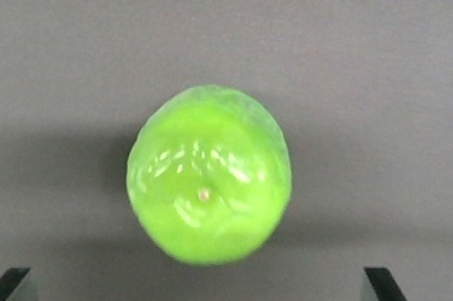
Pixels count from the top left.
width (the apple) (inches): 2.8
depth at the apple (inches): 8.1
